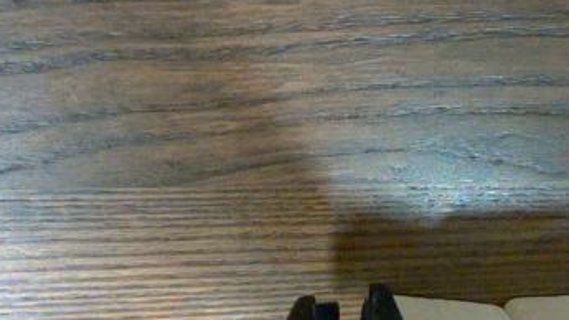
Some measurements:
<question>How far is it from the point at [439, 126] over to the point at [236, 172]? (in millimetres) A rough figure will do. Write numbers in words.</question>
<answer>Thirty-six millimetres.</answer>
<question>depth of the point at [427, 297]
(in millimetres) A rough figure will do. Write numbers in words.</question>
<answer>One hundred ten millimetres.</answer>
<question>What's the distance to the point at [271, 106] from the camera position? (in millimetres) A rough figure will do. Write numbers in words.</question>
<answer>Eighty-eight millimetres.</answer>
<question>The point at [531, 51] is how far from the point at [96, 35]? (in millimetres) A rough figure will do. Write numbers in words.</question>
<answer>Seventy-one millimetres.</answer>
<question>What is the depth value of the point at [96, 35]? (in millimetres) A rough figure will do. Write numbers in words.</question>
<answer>Eighty-one millimetres.</answer>
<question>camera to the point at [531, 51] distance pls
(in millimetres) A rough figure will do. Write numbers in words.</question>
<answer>Eighty-nine millimetres.</answer>
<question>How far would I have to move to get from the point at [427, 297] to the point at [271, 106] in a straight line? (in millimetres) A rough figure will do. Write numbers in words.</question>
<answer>Fifty-four millimetres.</answer>
